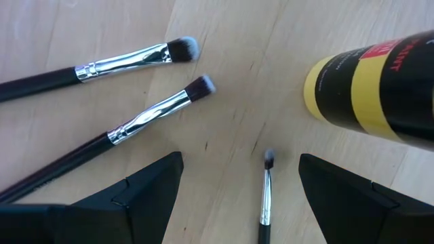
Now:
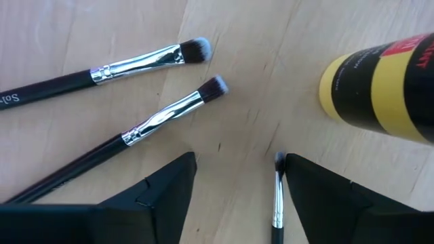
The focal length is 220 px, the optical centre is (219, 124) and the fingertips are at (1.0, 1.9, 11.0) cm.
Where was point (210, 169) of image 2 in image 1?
[197, 168]
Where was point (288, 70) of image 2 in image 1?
[274, 69]
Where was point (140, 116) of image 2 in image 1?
[127, 114]
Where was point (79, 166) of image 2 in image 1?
[63, 165]
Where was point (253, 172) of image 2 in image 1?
[240, 170]
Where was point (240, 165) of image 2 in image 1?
[228, 163]
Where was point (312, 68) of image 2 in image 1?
[297, 69]
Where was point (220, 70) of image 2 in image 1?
[207, 69]
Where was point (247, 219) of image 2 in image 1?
[235, 217]
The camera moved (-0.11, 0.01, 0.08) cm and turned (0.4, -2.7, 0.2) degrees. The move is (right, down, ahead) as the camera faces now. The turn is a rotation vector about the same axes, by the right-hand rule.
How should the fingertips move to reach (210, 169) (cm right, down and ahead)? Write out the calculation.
In image 1: (197, 168)
Lens distortion: small
Without the rotation = (197, 168) rotated by (-0.4, 2.7, -0.2) degrees = (208, 169)
Disparity in x = 208 - 210 = -2 px, too small to triangulate
Depth by eye: about 9.8 cm
Right of the camera = (x - centre x) * depth / focal length = (210 - 219) * 9.8 / 220 = -0.4 cm
Down from the camera = (y - centre y) * depth / focal length = (169 - 124) * 9.8 / 220 = 2.0 cm
From the fingertips = (right, down, depth) - fingertips = (-0.4, 2.0, 9.8) - (1.0, 1.9, 11.0) = (-1.4, 0.1, -1.2) cm
Between the fingers? yes
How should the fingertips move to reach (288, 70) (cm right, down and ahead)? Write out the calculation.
In image 1: (274, 69)
Lens distortion: small
Without the rotation = (274, 69) rotated by (-0.4, 2.7, -0.2) degrees = (285, 70)
Disparity in x = 285 - 288 = -3 px, too small to triangulate
Depth by eye: about 9.1 cm
Right of the camera = (x - centre x) * depth / focal length = (288 - 219) * 9.1 / 220 = 2.9 cm
Down from the camera = (y - centre y) * depth / focal length = (70 - 124) * 9.1 / 220 = -2.2 cm
From the fingertips = (right, down, depth) - fingertips = (2.9, -2.2, 9.1) - (1.0, 1.9, 11.0) = (1.9, -4.1, -1.9) cm
Between the fingers? no
